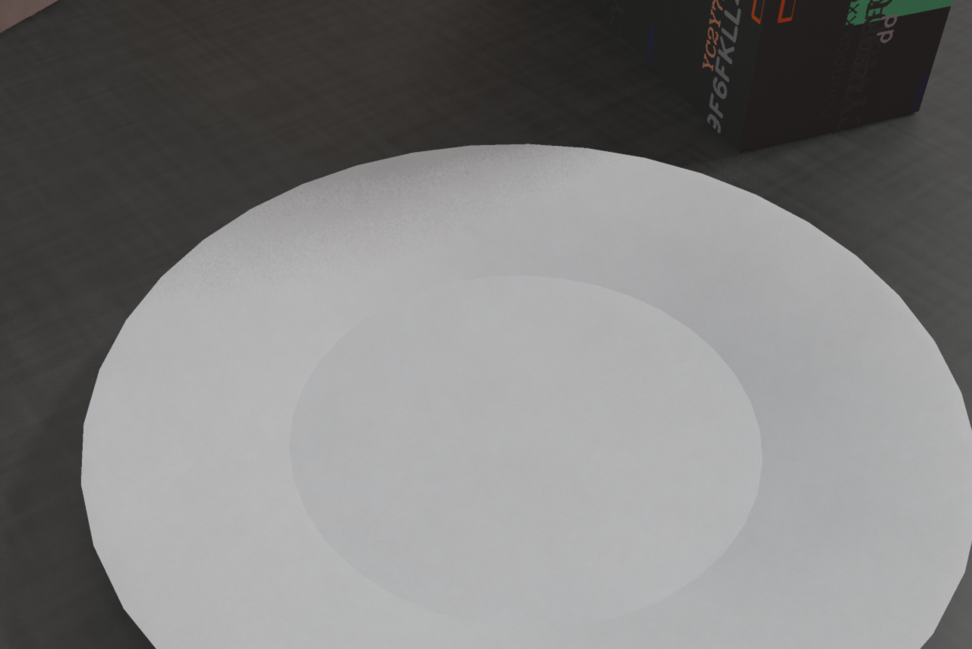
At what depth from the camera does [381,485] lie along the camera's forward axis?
209 millimetres

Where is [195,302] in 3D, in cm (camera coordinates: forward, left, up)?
(23.1, 6.0, 0.4)

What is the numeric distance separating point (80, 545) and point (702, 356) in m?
0.128

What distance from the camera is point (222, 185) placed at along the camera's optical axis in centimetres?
28.7

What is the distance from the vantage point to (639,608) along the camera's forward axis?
189mm

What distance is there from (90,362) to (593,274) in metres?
0.112

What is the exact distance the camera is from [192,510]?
19.4 centimetres

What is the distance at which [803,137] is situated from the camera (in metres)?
0.304

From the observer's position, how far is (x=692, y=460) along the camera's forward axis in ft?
0.701

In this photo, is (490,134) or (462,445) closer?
(462,445)

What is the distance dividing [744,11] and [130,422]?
17.8 cm

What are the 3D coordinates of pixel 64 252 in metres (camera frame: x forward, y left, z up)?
(0.266, 0.101, 0.017)

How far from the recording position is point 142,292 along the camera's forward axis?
10.07 inches

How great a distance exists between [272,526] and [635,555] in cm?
6.4

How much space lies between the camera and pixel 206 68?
0.332 m

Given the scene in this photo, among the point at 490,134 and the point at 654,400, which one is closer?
the point at 654,400

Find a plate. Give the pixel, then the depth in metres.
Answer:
(527, 422), 0.221 metres

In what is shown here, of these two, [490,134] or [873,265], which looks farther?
[490,134]
